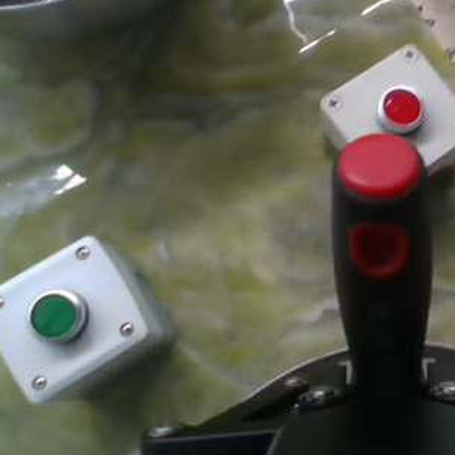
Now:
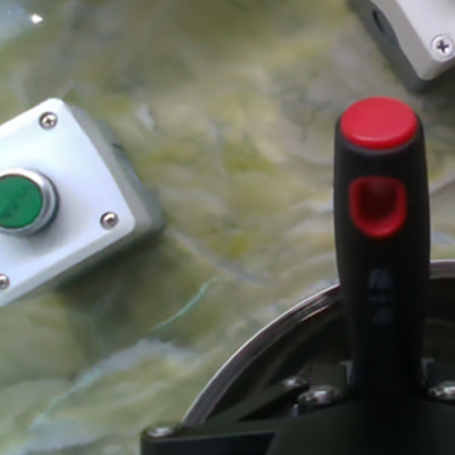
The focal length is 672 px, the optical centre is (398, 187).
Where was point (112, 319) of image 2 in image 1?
[129, 425]
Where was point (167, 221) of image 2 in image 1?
[177, 336]
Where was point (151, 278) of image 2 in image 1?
[163, 386]
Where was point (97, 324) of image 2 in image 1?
[116, 429]
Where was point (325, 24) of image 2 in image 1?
[309, 169]
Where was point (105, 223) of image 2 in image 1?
[124, 331]
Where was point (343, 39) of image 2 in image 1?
[323, 180]
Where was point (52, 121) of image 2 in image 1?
[86, 253]
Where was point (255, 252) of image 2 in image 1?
[251, 361]
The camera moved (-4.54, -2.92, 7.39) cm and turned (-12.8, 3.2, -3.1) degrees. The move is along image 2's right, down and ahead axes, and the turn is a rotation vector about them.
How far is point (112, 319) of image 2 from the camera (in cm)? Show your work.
In image 1: (129, 425)
Lens distortion: small
Without the rotation = (129, 425) rotated by (12.8, -3.2, 3.1) degrees = (91, 254)
Shift in y = 254 - 319 = -65 px
Pixels from centre = 254 - 187 = 67 px
Depth = (focal length * move down - pixels from centre * move ahead) / shift = (672 * (-2.92) - 67 * 7.39) / (-65) = (-1962.24 - 495.13) / (-65) = -2457.37 / (-65) = 37.8 cm
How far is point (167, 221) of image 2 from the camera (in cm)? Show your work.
In image 1: (177, 336)
Lens distortion: small
Without the rotation = (177, 336) rotated by (12.8, -3.2, 3.1) degrees = (136, 172)
Shift in y = 172 - 221 = -49 px
Pixels from centre = 172 - 187 = -15 px
Depth = (focal length * move down - pixels from centre * move ahead) / shift = (672 * (-2.92) - (-15) * 7.39) / (-49) = (-1962.24 - (-110.85)) / (-49) = -1851.39 / (-49) = 37.8 cm
